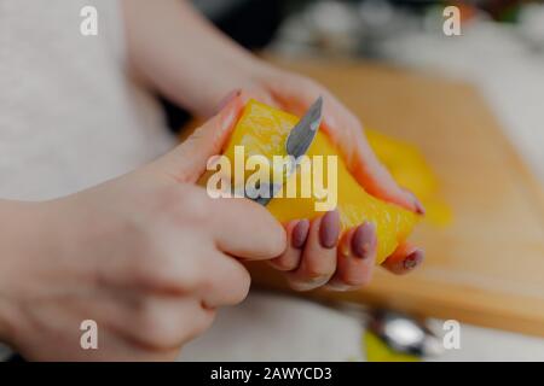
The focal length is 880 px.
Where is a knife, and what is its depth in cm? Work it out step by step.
Location: (297, 144)
Endpoints: (262, 205), (322, 98)
Size in the image = √((322 - 262)² + (205 - 98)²) = 123 px
True size ≈ 5.0 cm
Distance = focal length × true size / size in the image = 880 × 5.0 / 123 = 35.8 cm
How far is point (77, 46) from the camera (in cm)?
47.6
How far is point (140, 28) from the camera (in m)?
0.51
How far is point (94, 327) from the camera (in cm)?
34.1
